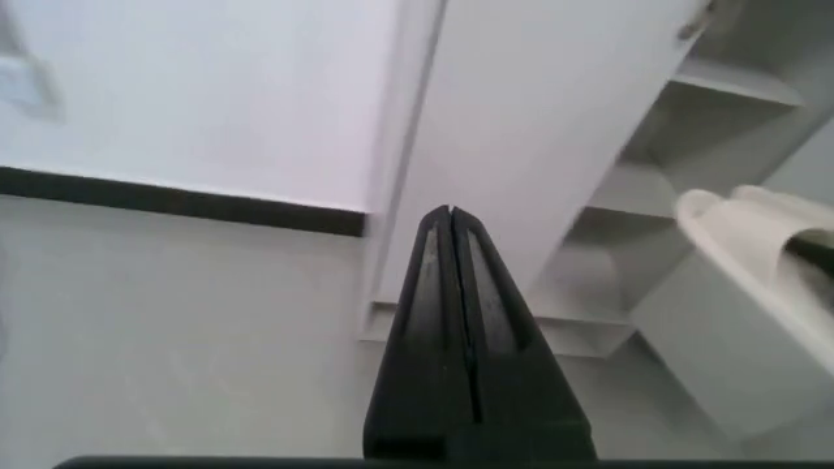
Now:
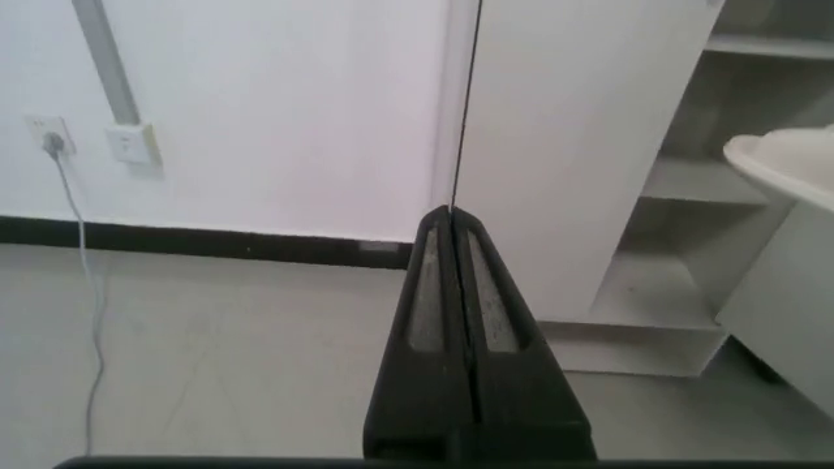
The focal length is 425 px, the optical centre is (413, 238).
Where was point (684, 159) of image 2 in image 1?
[630, 163]
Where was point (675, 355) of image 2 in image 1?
[588, 336]
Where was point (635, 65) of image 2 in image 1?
[594, 97]
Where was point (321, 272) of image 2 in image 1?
[252, 235]
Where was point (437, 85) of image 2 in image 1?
[387, 53]
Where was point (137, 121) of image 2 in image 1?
[20, 53]
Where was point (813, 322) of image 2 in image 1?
[705, 336]
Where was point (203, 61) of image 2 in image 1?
out of view
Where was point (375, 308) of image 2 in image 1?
[308, 278]
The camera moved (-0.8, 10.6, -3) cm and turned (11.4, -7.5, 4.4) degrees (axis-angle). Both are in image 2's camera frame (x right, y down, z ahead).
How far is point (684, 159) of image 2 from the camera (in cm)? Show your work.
Match in image 1: (630, 163)
Lens distortion: small
With the camera's turn undone = (630, 163) rotated by (-11.4, 7.5, -4.4) degrees = (697, 226)
Parallax in y = 226 − 159 = 67 px
Pixels from centre = 226 − 238 = -12 px
Depth = (focal length × move down − pixels from centre × move ahead) / parallax = (425 × 10.6 − (-12) × (-3)) / 67 = (4505 − 36) / 67 = 4469 / 67 = 66.7 cm
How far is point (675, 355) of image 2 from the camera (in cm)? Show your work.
Match in image 1: (588, 336)
Lens distortion: small
With the camera's turn undone = (588, 336) rotated by (-11.4, 7.5, -4.4) degrees = (684, 423)
Parallax in y = 423 − 355 = 68 px
Pixels from centre = 423 − 238 = 185 px
Depth = (focal length × move down − pixels from centre × move ahead) / parallax = (425 × 10.6 − 185 × (-3)) / 68 = (4505 − (-555)) / 68 = 5060 / 68 = 74.4 cm
